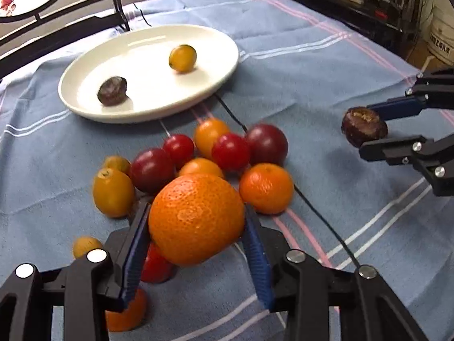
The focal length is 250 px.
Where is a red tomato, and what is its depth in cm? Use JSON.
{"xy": [157, 269], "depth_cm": 14.9}
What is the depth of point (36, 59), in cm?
42.3
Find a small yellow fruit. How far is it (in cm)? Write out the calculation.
Location: (182, 60)
Opposite edges: (170, 52), (195, 64)
Size in pixels = √((195 - 170)² + (64 - 52)²) = 28 px
Physical size ≈ 3.7 cm
Depth = focal length × physical size / size in pixels = 250 × 3.7 / 28 = 33.0 cm
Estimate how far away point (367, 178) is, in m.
0.195
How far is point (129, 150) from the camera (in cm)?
25.3
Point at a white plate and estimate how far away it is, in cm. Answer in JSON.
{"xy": [137, 56], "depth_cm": 38.4}
